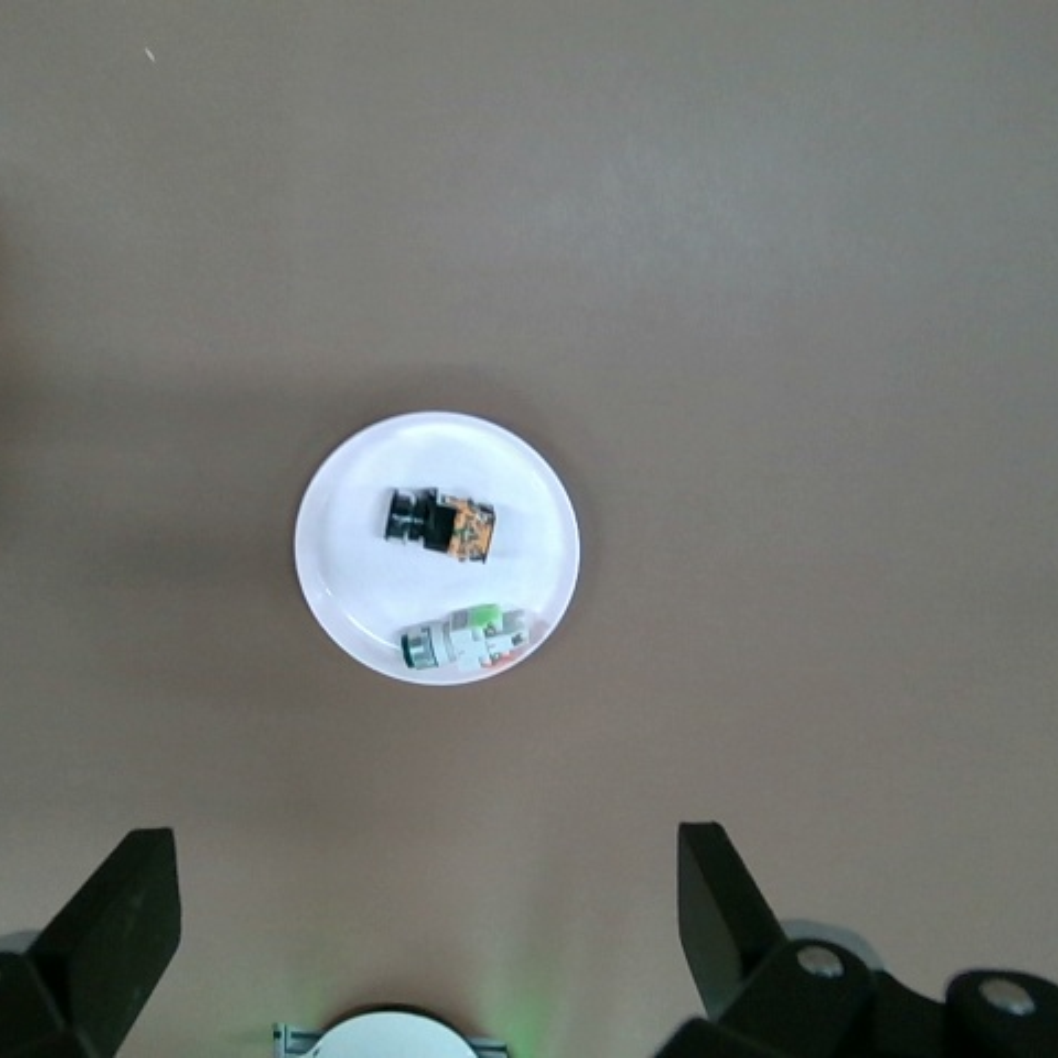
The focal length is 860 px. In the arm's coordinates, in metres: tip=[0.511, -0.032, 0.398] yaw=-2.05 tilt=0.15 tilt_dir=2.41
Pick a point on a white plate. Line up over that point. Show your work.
White plate: pixel (373, 585)
Spot straight below the gripper: (482, 465)
Gap right in the picture ≈ -0.074 m
Gap up in the picture ≈ -0.081 m
Picture right, in the arm's axes = (cos(yaw), sin(yaw)) = (cos(-2.05), sin(-2.05)) = (-0.461, -0.887)
Picture up, in the arm's axes = (-sin(yaw), cos(yaw)) = (0.887, -0.461)
Move = gap right × picture right + gap up × picture up = -0.074 × (-0.461, -0.887) + (-0.081) × (0.887, -0.461) = (-0.038, 0.103) m
Target = tip + move = (0.511, -0.032) + (-0.038, 0.103) = (0.473, 0.071) m
Distance to move = √((-0.038)² + 0.103²) = 0.110 m
Lined up before the move (within 0.02 m)? 0.110 ≥ 0.02, so no
